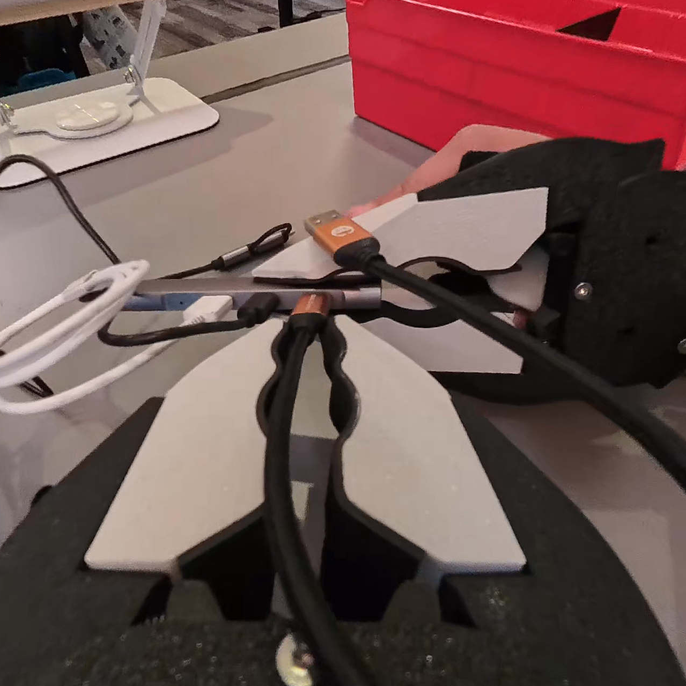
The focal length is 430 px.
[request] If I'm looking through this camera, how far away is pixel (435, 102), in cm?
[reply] 37 cm or so.
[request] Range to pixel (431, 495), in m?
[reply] It's about 0.07 m away.
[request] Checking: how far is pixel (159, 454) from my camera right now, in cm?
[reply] I'd say 8 cm.
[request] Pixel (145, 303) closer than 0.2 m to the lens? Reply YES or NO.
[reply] YES
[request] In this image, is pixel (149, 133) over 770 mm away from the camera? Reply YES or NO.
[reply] NO
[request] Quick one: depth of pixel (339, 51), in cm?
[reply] 58 cm from the camera.
